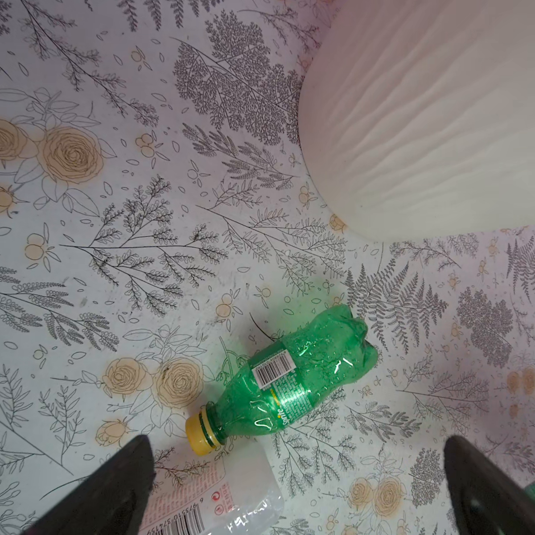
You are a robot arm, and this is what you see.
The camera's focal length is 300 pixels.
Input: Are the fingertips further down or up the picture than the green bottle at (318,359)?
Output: down
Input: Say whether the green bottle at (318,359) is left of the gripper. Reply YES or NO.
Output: NO
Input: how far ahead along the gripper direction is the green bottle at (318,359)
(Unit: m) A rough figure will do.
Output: roughly 0.12 meters
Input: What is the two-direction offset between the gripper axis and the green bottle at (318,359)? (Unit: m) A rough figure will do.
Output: 0.02 meters right, 0.07 meters down
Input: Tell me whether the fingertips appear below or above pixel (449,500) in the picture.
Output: above
